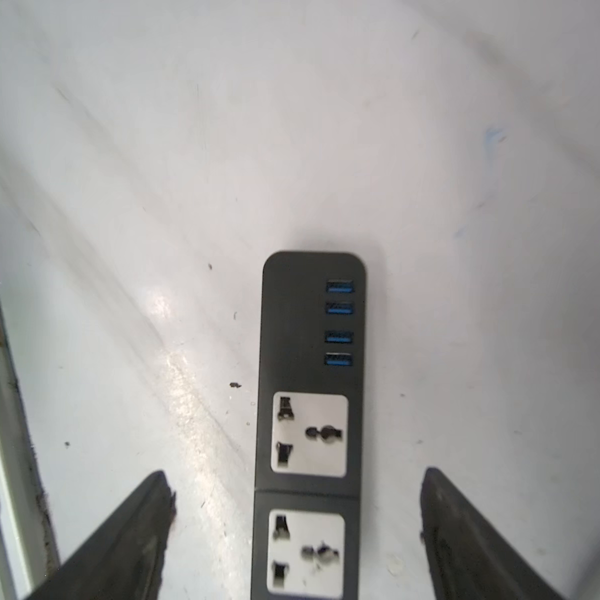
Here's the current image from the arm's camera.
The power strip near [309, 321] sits 7.2 cm from the gripper's fingertips.
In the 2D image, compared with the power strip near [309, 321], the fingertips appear lower.
